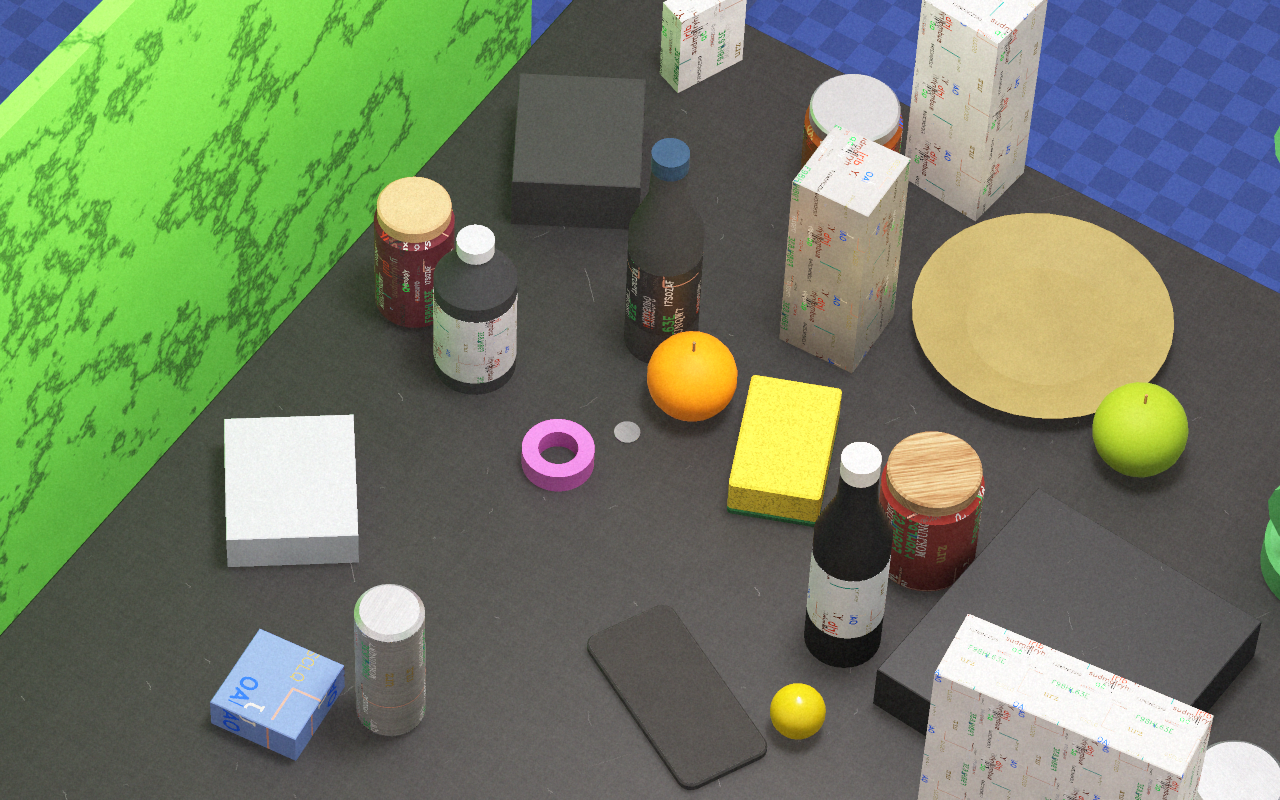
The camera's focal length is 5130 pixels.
Is the breadth of the jar at [410, 248] smaller than 0.038 m? -> No
So how far away from us is the box at [700, 39] in this picture? Use metres. Roughly is fine. -> 4.3 m
Along the viewing direction, how far away is the jar at [410, 248]? Use metres. Roughly is fine. -> 4.1 m
